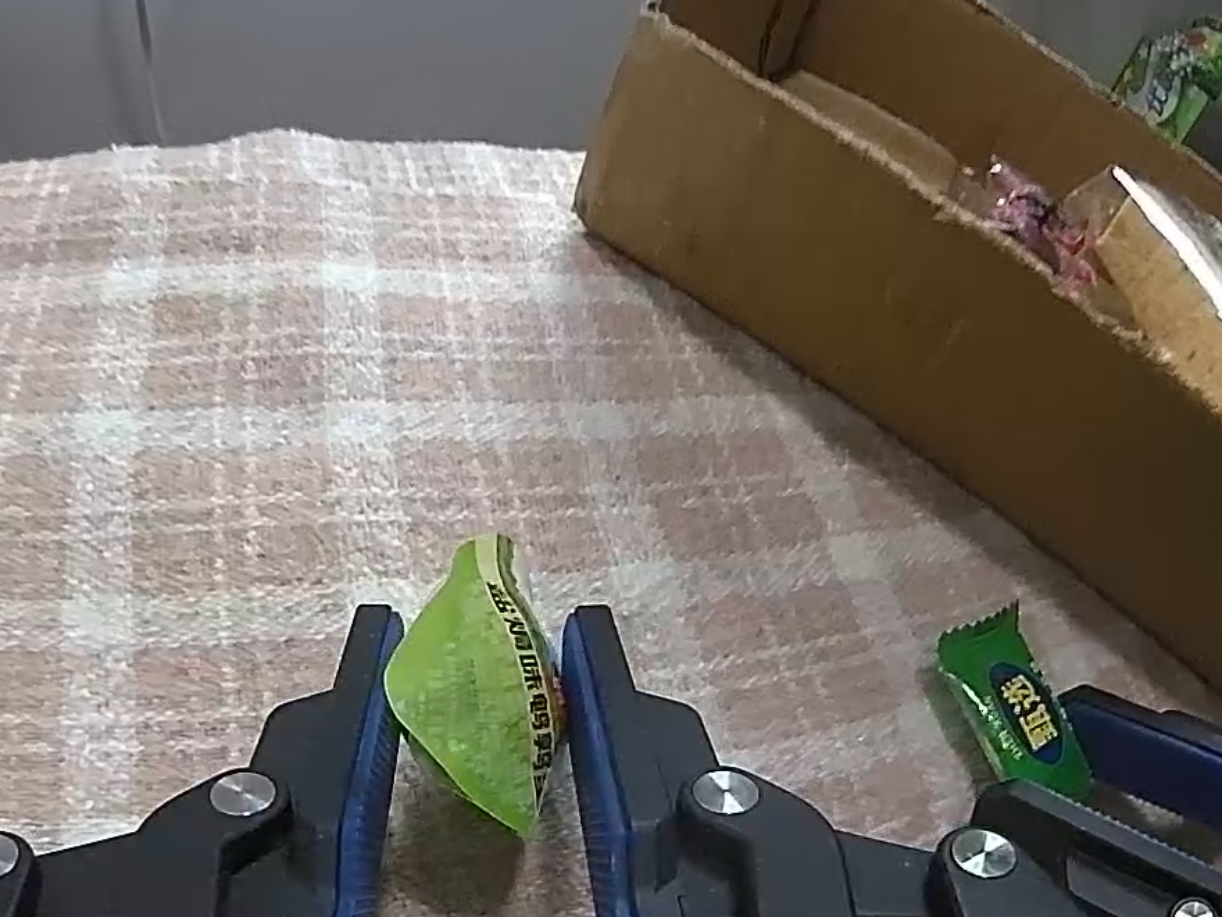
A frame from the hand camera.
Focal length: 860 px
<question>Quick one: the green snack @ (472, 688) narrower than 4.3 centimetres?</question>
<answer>Yes</answer>
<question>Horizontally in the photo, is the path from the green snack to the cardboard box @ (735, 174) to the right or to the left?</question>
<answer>right</answer>
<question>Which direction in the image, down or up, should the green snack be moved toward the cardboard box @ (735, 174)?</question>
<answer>up</answer>
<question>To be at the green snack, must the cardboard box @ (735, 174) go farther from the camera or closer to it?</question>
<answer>closer</answer>
